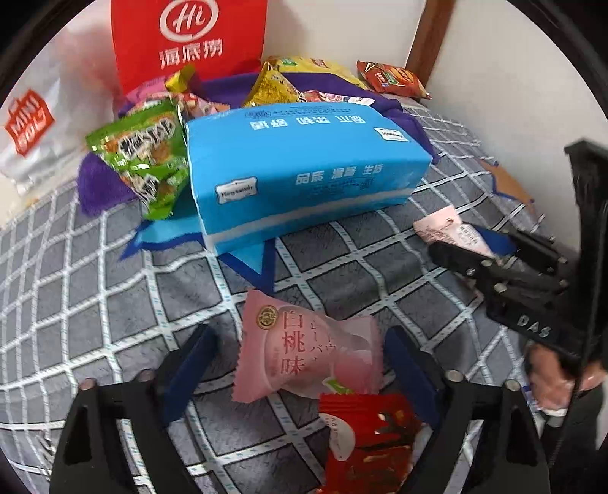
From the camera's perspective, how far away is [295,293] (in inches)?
5.11

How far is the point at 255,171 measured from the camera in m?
0.10

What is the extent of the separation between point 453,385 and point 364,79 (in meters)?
0.61

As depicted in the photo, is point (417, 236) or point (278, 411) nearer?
point (278, 411)

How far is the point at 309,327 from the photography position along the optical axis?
0.10 meters

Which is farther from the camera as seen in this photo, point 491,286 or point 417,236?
point 417,236

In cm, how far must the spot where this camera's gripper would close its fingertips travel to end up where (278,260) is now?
4.1

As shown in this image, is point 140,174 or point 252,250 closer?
point 140,174

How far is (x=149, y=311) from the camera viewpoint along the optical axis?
0.11m

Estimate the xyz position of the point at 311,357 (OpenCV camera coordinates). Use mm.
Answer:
(5, 40, 95)

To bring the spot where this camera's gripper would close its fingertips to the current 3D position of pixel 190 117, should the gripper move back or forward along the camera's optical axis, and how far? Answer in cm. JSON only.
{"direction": "forward", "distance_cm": 2.9}

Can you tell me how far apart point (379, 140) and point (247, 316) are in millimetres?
129

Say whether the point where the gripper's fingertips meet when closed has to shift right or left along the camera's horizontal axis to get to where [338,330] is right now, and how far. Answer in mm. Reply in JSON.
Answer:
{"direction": "right", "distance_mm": 19}

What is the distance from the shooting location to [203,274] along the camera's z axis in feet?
0.42

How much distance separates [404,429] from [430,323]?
6.9 centimetres

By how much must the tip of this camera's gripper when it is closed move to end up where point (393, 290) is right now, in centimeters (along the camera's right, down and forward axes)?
(5.9, -1.8, 0.7)

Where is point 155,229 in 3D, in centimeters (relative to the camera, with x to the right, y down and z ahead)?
(-10.2, -2.5, 14.2)

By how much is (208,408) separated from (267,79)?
29.8 cm

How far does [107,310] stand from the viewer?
0.354 ft

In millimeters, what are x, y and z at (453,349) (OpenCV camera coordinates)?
(94, 52, 114)

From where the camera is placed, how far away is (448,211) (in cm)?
17.0

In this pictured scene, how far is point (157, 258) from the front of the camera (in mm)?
131

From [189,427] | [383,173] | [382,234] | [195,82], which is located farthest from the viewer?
[195,82]

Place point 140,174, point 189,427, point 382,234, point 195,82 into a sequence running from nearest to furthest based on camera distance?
point 189,427
point 140,174
point 382,234
point 195,82

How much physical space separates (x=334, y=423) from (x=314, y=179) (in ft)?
0.37

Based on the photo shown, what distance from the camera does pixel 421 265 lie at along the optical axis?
0.15 m

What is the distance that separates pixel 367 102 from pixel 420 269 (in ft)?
0.66
